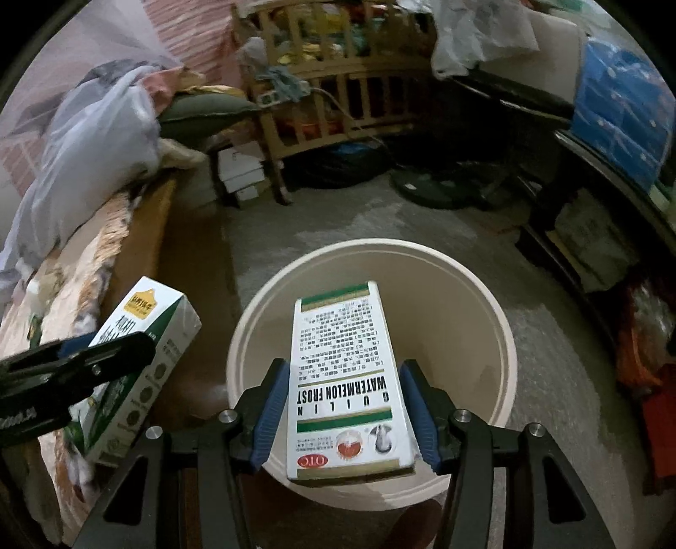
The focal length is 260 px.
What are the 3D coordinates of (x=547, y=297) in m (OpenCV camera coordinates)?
(0.616, -0.004, 0.594)

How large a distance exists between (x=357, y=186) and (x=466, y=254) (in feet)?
1.717

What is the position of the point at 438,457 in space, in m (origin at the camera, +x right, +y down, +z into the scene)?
(0.029, 0.046, 0.062)

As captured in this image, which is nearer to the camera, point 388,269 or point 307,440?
point 307,440

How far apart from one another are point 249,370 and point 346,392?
163mm

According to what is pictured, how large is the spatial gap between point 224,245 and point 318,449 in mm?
677

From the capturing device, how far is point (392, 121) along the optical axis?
2.756 ft

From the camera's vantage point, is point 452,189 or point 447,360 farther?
point 452,189

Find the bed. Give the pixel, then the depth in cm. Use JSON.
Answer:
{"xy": [140, 237], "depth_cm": 23.3}

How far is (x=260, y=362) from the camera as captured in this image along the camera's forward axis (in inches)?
10.19

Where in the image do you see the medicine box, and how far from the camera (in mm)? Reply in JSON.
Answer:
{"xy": [344, 380], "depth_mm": 106}

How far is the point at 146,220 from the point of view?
254 millimetres

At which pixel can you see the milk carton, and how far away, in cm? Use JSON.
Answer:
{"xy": [146, 386], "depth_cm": 10.5}

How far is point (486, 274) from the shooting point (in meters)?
0.673

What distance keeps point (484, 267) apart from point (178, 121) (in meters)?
0.825

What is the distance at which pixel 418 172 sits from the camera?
939 millimetres

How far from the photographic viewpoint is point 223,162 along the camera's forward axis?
0.921 metres

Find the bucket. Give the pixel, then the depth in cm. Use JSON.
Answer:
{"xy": [486, 304], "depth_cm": 22.1}

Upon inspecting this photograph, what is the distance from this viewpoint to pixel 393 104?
2.569 feet

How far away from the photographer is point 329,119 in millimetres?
784

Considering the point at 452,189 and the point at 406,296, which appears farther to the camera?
the point at 452,189
